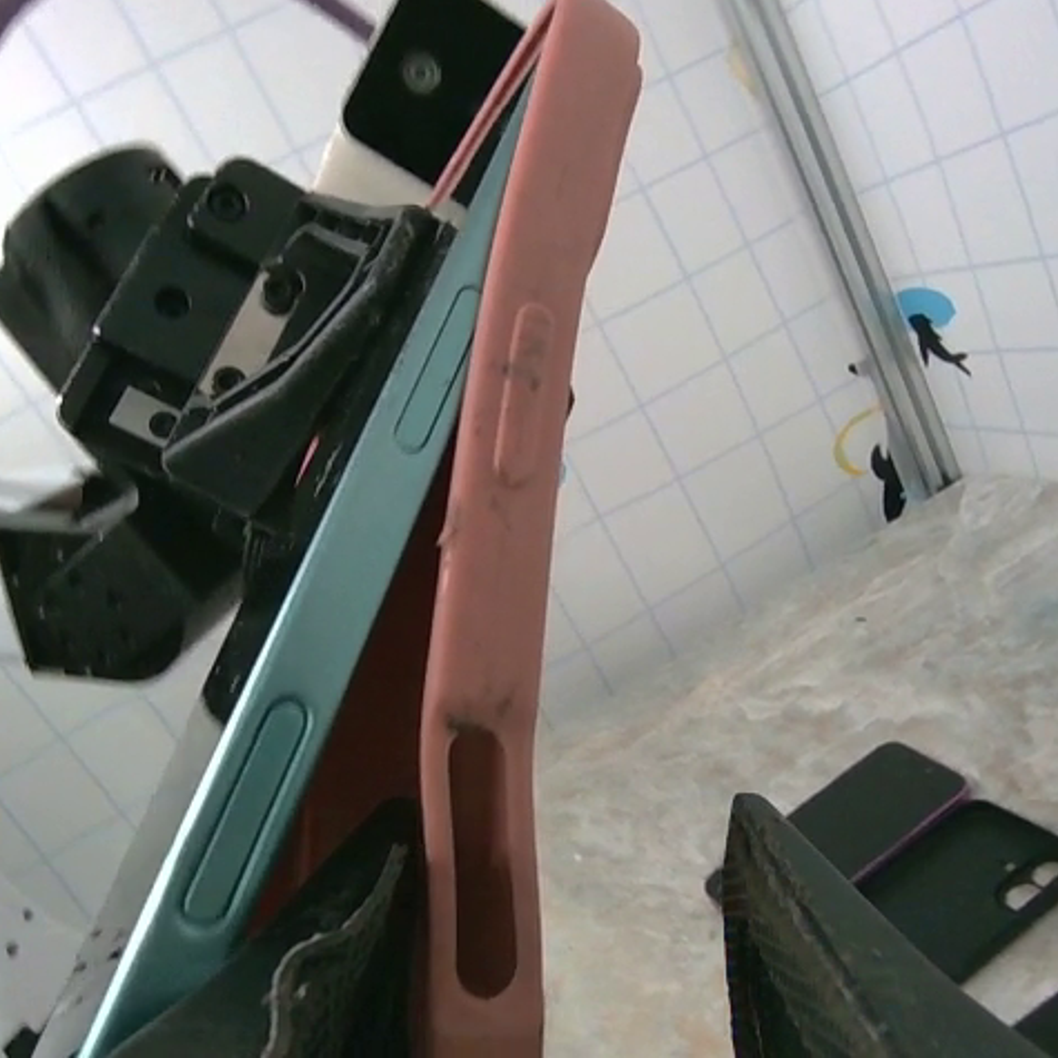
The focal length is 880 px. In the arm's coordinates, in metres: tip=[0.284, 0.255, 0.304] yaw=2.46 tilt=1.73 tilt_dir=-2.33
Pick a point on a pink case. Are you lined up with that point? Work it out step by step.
Pink case: pixel (531, 504)
Going straight down, the gripper lands at: (572, 843)
Offset right in the image ≈ 0.014 m (as if seen from straight overhead; perspective puts the point's pixel left of the landing spot)
Offset up in the image ≈ -0.003 m
Image right, in the arm's axes = (cos(yaw), sin(yaw)) = (cos(2.46), sin(2.46)) = (-0.777, 0.630)
Image up, in the arm's axes = (-sin(yaw), cos(yaw)) = (-0.630, -0.777)
Move = offset right × image right + offset up × image up = 0.014 × (-0.777, 0.630) + (-0.003) × (-0.630, -0.777) = (-0.009, 0.011) m
Target = tip + move = (0.284, 0.255) + (-0.009, 0.011) = (0.275, 0.266) m
Length of the move = √((-0.009)² + 0.011²) = 0.014 m
Lined up (within 0.02 m)? 0.014 < 0.02, so yes
